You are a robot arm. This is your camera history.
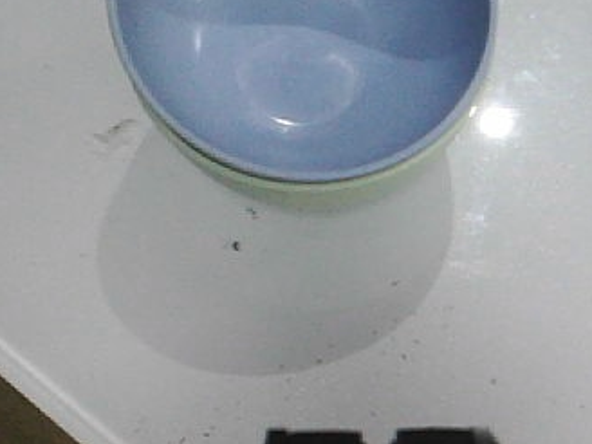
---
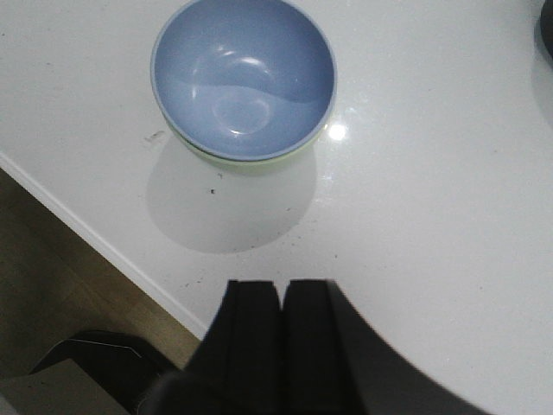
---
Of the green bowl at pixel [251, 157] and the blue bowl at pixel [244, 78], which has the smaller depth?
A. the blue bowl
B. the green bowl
B

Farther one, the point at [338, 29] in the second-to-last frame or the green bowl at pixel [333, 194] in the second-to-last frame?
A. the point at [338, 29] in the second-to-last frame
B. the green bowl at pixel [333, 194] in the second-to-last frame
A

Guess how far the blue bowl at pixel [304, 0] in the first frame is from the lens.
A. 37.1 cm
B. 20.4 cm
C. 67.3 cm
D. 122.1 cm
A

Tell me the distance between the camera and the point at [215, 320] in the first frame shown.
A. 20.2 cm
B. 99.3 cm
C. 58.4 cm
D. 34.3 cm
D

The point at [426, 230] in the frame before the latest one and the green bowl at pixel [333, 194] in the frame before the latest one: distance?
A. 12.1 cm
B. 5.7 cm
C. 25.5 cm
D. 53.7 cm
B

